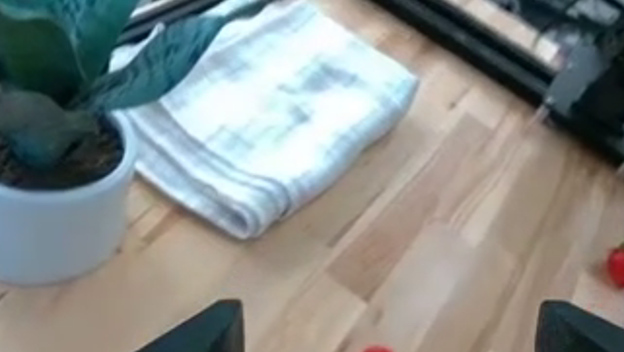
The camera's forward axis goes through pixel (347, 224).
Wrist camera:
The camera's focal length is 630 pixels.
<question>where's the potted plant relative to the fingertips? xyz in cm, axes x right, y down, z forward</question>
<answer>(-13.1, -8.5, 11.8)</answer>
